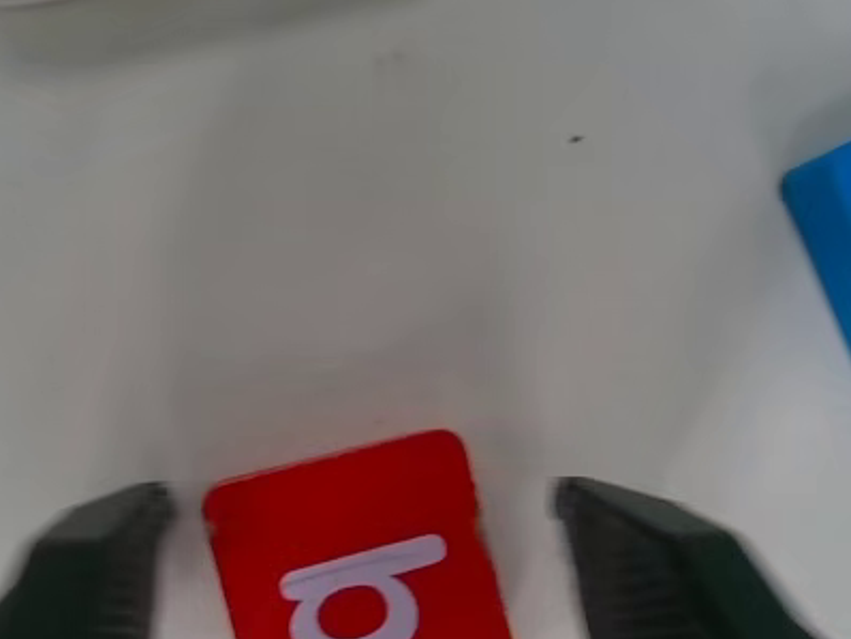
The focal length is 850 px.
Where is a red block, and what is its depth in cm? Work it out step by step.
Pixel: (364, 599)
Edges: (230, 620), (488, 556)
Apparent span = √((488 - 230)² + (620 - 556)²) = 266 px
Physical span ≈ 3.1 cm
Distance = focal length · physical span / apparent span = 850 · 3.1 / 266 = 9.9 cm
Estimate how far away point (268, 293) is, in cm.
10.6
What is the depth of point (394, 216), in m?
0.107
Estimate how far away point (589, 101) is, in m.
0.109
